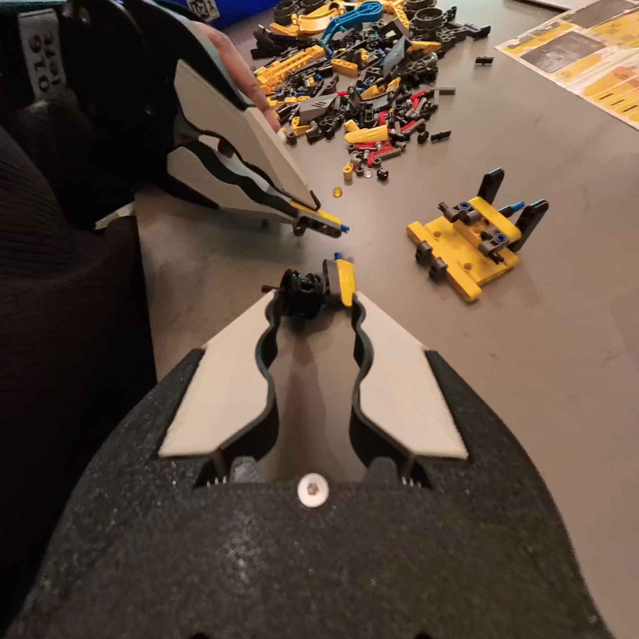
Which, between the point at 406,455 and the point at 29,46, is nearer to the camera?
the point at 406,455

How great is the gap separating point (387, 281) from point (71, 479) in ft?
0.78

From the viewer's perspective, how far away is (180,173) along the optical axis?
18.1cm

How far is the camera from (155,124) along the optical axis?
166mm

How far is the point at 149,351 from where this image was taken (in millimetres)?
210

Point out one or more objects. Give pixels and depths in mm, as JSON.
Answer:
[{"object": "yellow plate assembly", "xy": [467, 252], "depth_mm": 175}, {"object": "grey table", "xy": [484, 380], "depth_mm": 148}, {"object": "black wheel assembly", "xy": [302, 294], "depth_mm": 165}, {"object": "yellow-and-grey beam", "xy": [342, 282], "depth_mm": 181}]

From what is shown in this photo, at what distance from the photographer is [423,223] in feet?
0.66

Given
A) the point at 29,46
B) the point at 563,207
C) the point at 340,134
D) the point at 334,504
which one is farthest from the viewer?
the point at 340,134

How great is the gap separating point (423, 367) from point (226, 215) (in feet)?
0.76

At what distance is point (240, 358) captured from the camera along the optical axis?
0.293ft

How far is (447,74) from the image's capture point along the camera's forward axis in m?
0.27

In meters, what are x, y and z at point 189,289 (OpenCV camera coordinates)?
(-0.107, -0.025, 0.221)

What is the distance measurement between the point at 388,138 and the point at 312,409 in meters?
0.25

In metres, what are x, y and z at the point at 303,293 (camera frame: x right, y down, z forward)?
(-0.010, -0.016, 0.165)

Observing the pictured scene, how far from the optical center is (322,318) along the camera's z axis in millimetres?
185

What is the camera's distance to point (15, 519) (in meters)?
0.14

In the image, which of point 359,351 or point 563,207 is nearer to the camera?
point 359,351

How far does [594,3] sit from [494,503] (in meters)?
0.48
